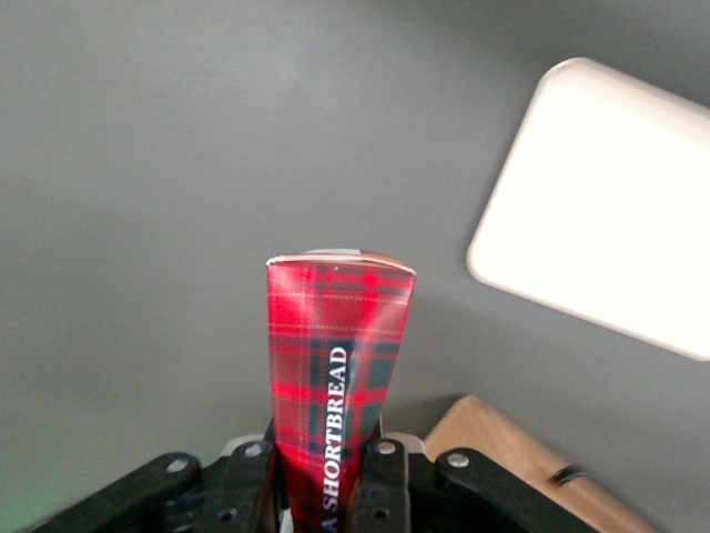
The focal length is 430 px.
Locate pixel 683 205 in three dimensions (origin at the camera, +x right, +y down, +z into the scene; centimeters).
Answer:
(39.6, -8.1, 52.0)

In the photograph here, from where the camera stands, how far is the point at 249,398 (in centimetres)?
56.4

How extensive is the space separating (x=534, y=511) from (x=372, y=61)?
47.6cm

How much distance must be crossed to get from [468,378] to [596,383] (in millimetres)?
175

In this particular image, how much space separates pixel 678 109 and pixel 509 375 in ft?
1.22

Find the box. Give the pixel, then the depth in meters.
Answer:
(335,366), 0.117 meters

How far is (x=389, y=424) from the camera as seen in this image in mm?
580

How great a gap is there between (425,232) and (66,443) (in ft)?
1.80

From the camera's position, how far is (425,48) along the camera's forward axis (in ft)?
1.54

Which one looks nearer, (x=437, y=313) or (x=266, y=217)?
(x=266, y=217)

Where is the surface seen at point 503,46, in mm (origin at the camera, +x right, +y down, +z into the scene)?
(160, -250, 473)

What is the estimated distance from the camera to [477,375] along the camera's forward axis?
56.7 centimetres

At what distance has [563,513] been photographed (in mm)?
89

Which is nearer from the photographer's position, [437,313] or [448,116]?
[448,116]

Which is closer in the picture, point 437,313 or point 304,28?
point 304,28

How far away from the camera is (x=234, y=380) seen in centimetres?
55.7

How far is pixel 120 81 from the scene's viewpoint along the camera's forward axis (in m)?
0.47

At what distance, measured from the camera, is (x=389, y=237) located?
1.702 feet
